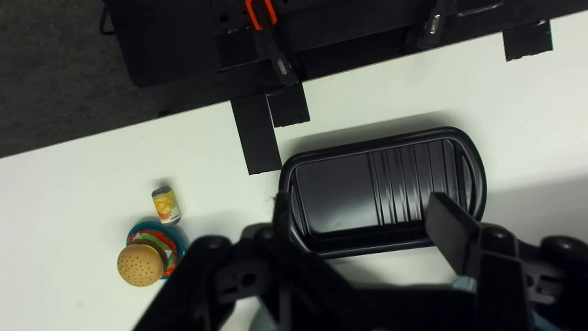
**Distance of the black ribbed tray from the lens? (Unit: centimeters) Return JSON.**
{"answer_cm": 47.2}

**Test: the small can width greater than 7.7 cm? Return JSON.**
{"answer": false}

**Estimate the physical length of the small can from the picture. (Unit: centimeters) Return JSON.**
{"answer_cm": 5.8}

